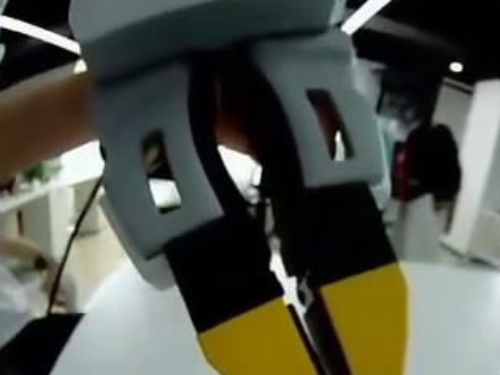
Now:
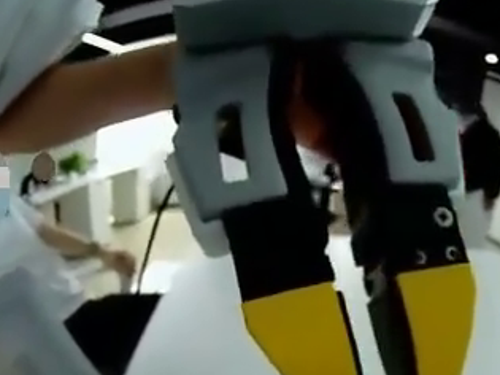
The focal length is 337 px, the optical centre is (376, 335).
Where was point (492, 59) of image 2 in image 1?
[457, 68]
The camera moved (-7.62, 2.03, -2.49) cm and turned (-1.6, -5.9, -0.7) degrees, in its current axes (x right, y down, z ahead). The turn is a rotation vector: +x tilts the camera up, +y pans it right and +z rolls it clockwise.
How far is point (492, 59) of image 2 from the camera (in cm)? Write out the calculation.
Same point in image 1: (457, 68)
Lens distortion: too large to triangulate
Estimated depth ≈ 255.9 cm
